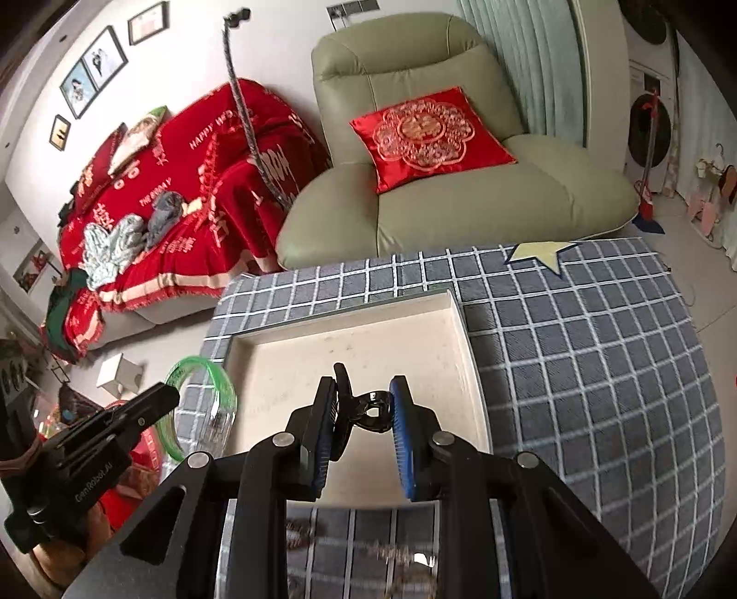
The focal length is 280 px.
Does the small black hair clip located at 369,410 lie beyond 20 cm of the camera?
no
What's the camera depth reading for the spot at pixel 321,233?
61.5 cm
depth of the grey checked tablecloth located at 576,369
22.8 cm
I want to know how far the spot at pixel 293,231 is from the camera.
64.9 cm
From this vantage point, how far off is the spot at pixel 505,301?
30.5 cm
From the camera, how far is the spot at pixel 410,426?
7.8 cm
